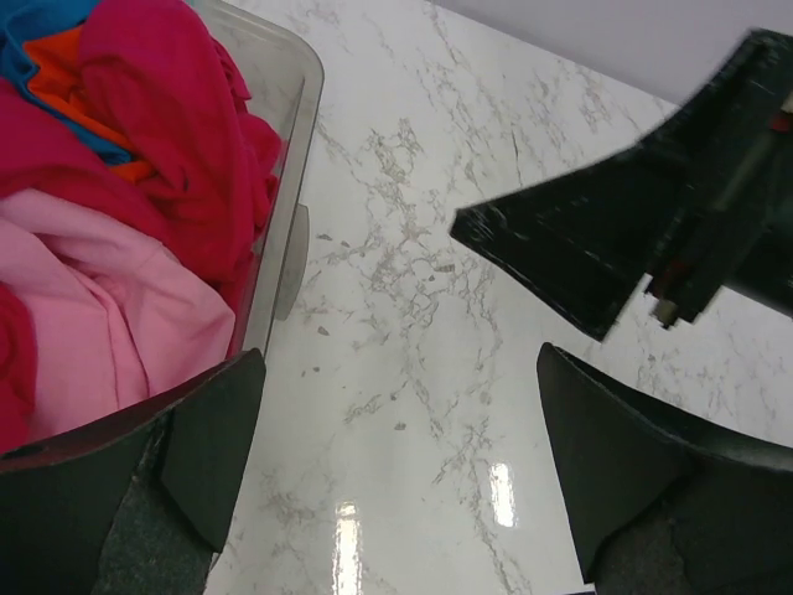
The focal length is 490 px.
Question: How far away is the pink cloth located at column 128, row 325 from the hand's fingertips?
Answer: Approximately 24.1 cm

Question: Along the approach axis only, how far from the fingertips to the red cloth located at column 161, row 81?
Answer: Approximately 21.2 cm

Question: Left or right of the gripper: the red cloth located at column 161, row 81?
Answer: Left

